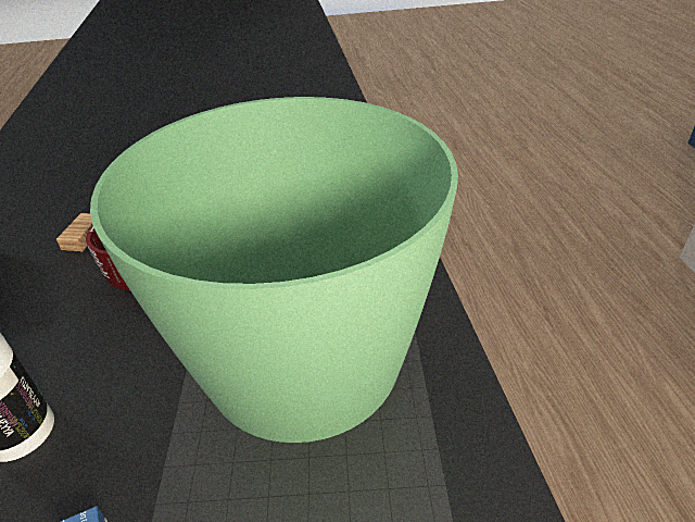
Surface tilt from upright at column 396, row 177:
8°
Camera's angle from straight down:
50°
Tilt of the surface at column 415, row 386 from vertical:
90°
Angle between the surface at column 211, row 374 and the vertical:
10°
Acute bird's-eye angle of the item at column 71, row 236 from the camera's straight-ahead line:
11°
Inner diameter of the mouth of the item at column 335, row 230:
0.237 meters
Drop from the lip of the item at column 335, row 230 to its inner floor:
0.190 meters
